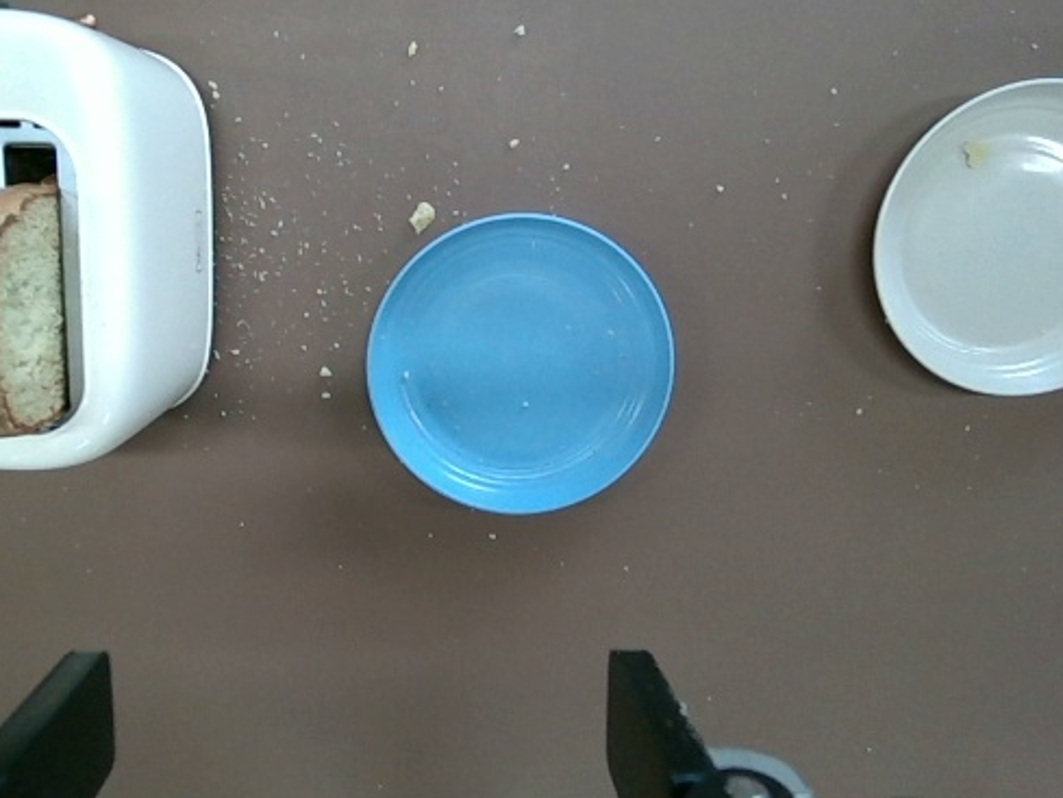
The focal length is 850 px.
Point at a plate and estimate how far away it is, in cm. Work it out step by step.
Location: (522, 342)
Edges: (368, 364), (672, 364)
Span in pixels = 672 - 368 = 304 px
Physical span ≈ 19.6 cm
Distance from the camera = focal length * physical span / span in pixels = 850 * 19.6 / 304 = 54.8 cm
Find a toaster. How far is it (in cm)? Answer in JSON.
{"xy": [9, 96], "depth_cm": 38.2}
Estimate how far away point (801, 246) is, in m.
0.55
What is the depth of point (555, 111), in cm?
53.5
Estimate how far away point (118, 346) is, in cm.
40.8
